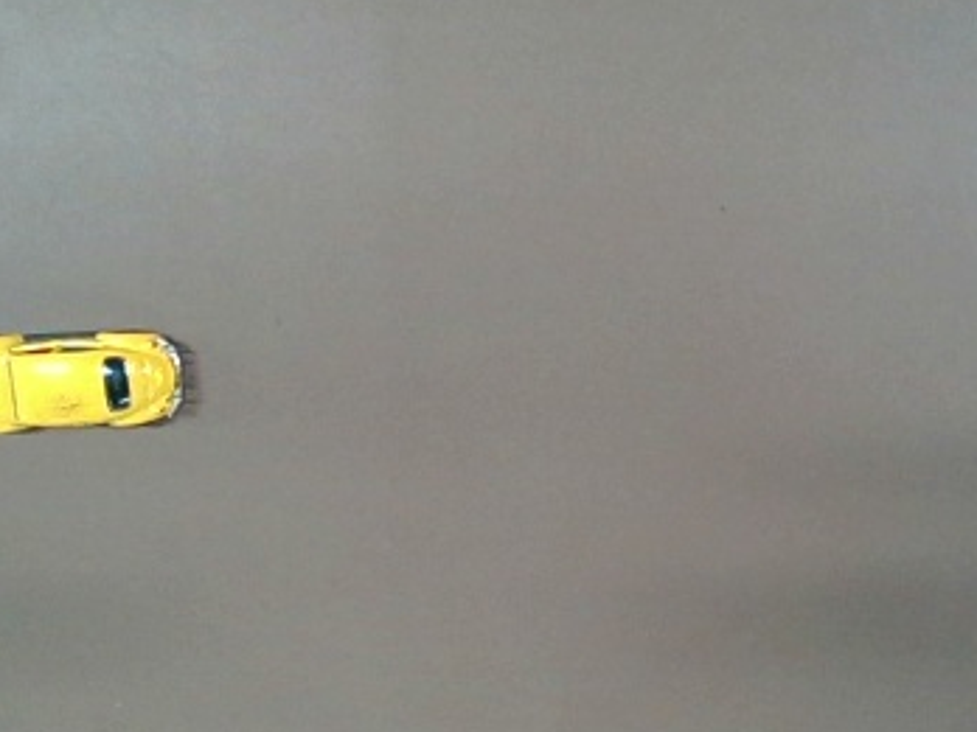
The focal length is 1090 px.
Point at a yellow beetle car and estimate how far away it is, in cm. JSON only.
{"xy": [119, 377], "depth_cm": 51.0}
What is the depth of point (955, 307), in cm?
53.2
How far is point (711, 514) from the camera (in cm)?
55.1
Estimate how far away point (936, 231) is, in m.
0.526
